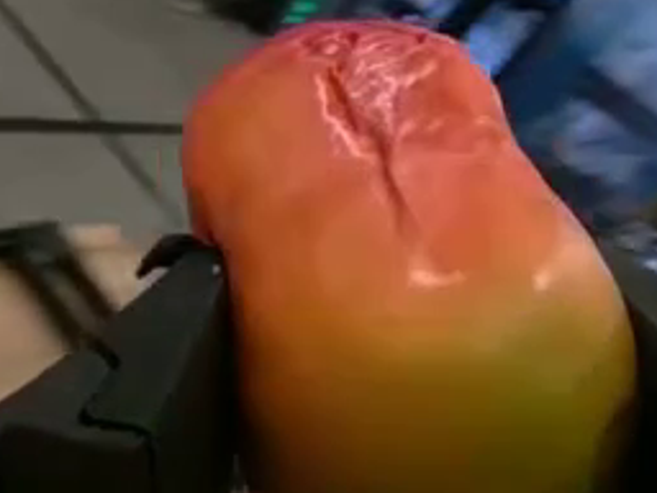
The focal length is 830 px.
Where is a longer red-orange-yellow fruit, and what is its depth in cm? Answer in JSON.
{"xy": [437, 345], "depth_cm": 7.6}
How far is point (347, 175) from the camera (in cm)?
9.1
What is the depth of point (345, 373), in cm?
7.7
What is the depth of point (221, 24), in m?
5.09
